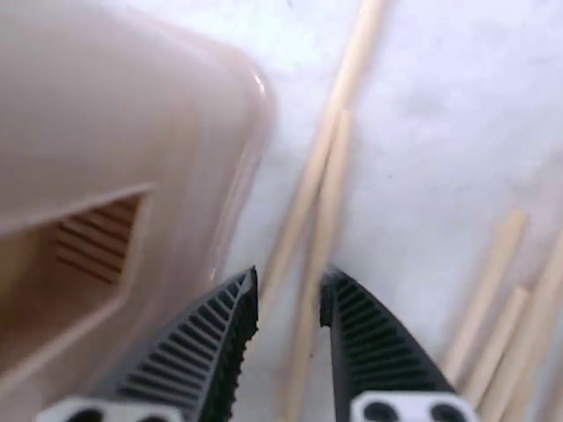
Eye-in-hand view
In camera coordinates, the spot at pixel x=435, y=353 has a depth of 12.7 cm.
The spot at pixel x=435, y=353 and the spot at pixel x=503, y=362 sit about 1.9 cm from each other.
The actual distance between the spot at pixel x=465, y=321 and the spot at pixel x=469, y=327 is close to 0.2 cm.
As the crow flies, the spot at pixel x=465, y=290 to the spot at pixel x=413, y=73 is 6.6 cm.
